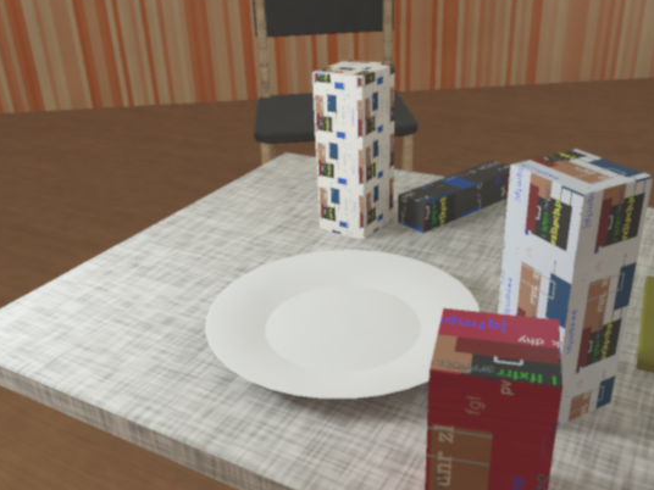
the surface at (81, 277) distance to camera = 778 mm.
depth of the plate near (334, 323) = 663 mm.
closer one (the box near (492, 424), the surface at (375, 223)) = The box near (492, 424).
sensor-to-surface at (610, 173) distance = 469 mm.
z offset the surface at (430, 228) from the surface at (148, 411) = 289 mm.
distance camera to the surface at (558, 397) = 374 mm.
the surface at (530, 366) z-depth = 387 mm.
